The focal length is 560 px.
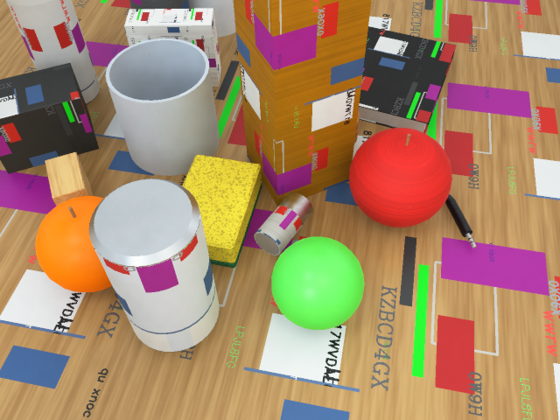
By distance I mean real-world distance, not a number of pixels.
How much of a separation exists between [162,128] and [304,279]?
0.19 m

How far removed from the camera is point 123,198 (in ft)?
1.13

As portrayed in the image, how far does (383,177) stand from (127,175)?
0.782ft

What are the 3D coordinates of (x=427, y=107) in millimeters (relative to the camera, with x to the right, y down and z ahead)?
(142, -99, 545)

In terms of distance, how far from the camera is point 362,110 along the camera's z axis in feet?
1.81

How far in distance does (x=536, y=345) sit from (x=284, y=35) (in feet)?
0.93

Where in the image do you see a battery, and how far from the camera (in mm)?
(283,223), 451 mm

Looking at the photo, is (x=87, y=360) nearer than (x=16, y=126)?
Yes

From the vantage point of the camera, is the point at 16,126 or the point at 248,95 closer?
the point at 248,95

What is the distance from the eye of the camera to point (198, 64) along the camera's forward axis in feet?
1.67

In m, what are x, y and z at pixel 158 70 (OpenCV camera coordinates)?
(-0.113, -0.130, 0.527)

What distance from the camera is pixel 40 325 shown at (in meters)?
0.43

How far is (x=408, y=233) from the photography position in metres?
0.47

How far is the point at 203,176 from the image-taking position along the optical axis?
0.48 metres

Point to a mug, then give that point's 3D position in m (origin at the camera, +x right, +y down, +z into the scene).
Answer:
(168, 122), at (-0.093, -0.073, 0.469)

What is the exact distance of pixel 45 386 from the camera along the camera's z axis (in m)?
0.40

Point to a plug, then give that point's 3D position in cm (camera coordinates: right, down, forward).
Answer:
(459, 220), at (15.0, 0.8, 47.1)

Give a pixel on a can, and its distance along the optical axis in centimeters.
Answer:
(157, 262), 31.9 centimeters

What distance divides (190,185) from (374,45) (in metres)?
0.27

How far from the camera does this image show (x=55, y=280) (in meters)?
0.41

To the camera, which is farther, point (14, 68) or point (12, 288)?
point (14, 68)
